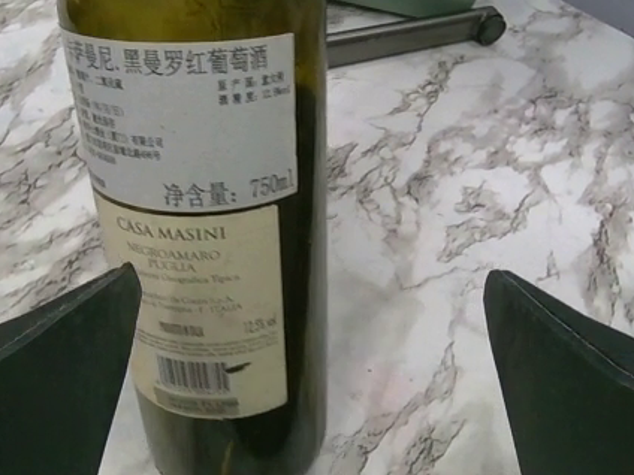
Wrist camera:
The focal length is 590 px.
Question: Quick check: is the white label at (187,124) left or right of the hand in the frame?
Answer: left

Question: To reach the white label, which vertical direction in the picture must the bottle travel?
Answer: down

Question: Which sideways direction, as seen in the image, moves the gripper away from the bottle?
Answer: right

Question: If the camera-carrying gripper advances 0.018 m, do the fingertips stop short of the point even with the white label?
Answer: Yes.

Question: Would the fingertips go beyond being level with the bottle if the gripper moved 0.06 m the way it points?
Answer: Yes.

